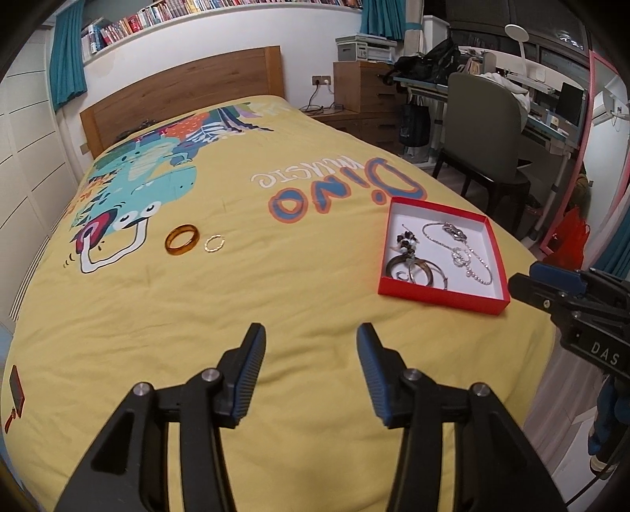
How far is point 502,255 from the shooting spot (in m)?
0.36

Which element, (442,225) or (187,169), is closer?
(442,225)

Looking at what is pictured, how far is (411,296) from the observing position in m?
0.31

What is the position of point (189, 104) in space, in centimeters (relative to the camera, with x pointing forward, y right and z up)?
(126.3, -86.1, 113.6)

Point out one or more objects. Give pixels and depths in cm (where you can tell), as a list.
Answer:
- yellow bedspread (276, 276): 35.5 cm
- amber ring (182, 239)
- thin gold ring (215, 242)

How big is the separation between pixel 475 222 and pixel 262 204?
437 mm

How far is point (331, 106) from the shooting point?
5.578 feet

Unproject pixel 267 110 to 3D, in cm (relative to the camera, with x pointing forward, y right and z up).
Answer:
(115.1, -25.3, 87.4)

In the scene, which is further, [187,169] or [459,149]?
[459,149]

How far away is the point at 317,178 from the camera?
55.5 cm

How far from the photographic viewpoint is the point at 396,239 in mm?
395

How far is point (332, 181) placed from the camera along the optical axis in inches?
21.10

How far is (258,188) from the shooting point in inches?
21.27

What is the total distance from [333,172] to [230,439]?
578 mm

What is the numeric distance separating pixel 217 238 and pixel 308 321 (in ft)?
0.79

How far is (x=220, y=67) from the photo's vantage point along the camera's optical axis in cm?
117.4

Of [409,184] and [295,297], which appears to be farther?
[409,184]

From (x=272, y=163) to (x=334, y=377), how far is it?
0.60 metres
